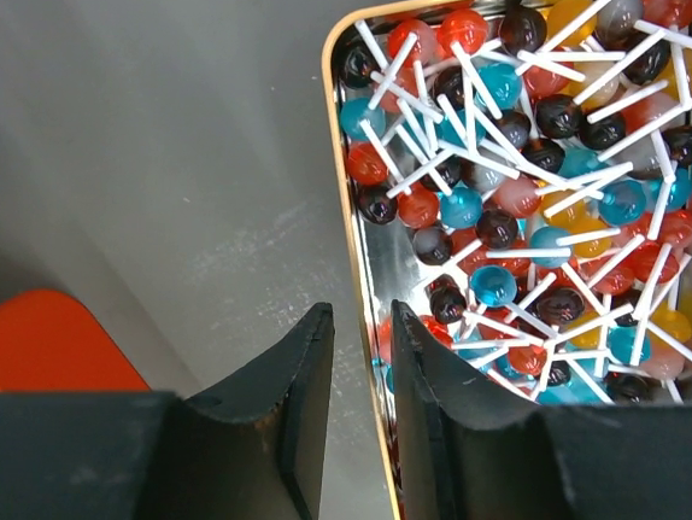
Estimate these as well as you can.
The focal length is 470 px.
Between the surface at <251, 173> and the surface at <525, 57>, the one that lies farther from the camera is the surface at <251, 173>.
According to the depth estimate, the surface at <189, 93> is 16.5 cm from the camera.
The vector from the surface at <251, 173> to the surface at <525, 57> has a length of 9.9 cm.
